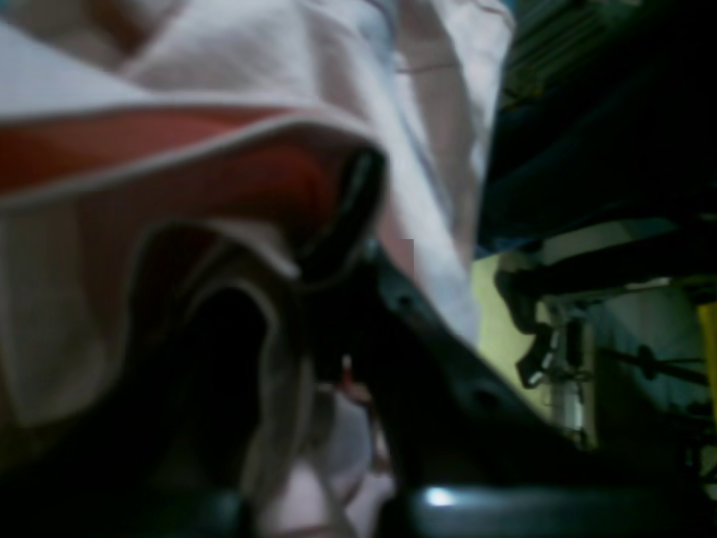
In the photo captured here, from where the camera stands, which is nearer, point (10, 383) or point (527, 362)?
point (10, 383)

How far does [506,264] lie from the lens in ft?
5.833

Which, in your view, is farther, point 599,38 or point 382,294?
point 599,38

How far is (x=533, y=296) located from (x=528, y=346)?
0.694 ft

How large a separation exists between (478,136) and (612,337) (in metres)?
2.230

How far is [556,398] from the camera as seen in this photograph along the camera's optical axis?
5.851ft

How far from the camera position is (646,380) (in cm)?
222.0

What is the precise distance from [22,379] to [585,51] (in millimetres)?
795

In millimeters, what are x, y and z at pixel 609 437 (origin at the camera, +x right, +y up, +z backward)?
(1105, -746, -1866)

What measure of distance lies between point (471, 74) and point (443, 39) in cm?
5.4

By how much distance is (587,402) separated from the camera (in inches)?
71.60

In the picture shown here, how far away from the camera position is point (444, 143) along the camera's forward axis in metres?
0.246

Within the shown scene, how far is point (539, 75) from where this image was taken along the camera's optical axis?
70.6 centimetres

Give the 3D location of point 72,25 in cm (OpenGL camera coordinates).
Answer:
(-9.2, 7.9, -12.3)

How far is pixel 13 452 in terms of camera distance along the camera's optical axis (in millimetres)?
90

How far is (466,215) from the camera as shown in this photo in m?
0.248

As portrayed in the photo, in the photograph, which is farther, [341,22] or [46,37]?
[341,22]

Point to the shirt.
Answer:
(27, 300)
